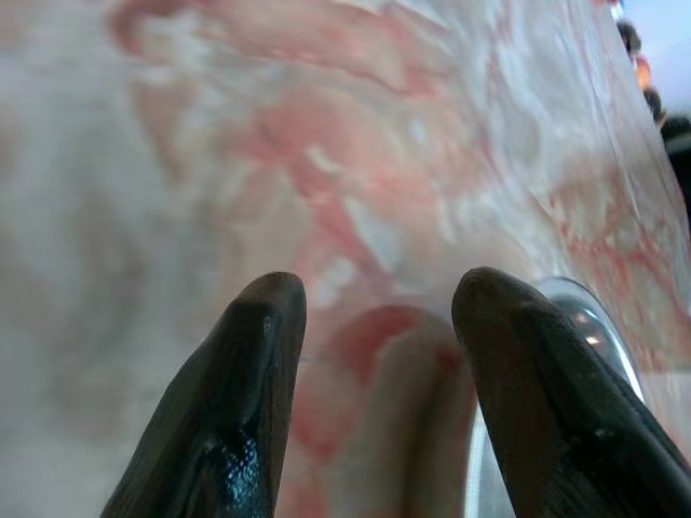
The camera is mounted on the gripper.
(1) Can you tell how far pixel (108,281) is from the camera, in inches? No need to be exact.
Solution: Somewhere near 4 inches.
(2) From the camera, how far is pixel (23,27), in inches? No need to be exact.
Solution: I'd estimate 4 inches.
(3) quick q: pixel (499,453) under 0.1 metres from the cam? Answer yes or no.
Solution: yes
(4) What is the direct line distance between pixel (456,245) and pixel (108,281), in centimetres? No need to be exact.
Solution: Somewhere around 15 centimetres.
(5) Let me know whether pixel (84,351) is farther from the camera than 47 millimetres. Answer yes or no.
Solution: yes
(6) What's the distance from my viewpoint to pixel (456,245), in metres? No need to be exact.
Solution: Its depth is about 0.21 metres.
